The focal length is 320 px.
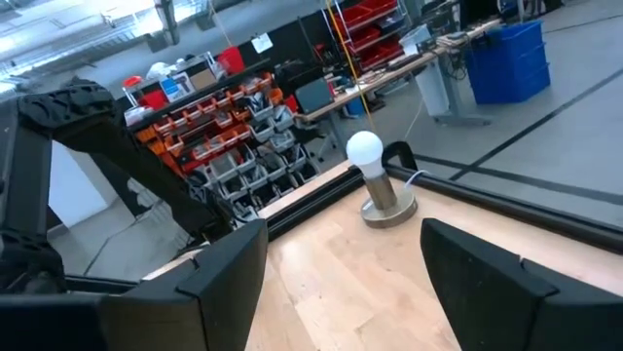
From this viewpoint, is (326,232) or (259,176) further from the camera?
(259,176)

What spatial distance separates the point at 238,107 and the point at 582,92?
2.716 m

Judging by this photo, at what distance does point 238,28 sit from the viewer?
438.6 cm

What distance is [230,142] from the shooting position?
2.194 meters

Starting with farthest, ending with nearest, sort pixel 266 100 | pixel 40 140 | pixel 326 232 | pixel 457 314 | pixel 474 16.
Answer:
pixel 474 16
pixel 266 100
pixel 326 232
pixel 40 140
pixel 457 314

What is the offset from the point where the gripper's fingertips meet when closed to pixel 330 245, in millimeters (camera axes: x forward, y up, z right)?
(435, -100, 20)

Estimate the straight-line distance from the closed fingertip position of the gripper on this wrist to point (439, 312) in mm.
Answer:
294

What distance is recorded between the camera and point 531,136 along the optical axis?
2.235 meters

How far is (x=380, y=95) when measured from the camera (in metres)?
5.032

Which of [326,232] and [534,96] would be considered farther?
[534,96]

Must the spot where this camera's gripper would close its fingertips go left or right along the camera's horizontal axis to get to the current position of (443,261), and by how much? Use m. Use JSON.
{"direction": "right", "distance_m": 0.027}

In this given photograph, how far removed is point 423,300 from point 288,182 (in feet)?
6.671

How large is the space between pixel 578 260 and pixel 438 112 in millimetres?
3211

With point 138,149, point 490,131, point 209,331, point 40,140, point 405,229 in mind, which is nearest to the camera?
point 209,331

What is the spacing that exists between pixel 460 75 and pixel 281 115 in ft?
6.433

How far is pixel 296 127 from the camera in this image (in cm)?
248.1

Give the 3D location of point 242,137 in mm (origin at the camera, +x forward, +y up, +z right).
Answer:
(2203, 270, -491)

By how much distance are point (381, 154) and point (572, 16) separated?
556.8cm

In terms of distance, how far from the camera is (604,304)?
4.5cm

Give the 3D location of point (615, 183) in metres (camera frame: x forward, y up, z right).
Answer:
(1.517, -0.035, 1.476)

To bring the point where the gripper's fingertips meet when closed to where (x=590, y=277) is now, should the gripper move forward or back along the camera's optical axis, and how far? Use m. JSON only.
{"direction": "forward", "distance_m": 0.195}

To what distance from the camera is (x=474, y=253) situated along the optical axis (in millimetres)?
75

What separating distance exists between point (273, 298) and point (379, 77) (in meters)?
2.247

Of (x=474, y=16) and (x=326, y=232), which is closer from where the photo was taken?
(x=326, y=232)

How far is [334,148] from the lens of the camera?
3705mm

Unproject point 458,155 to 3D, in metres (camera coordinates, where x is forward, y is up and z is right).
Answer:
(2.448, 0.164, 1.134)

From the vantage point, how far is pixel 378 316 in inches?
14.61
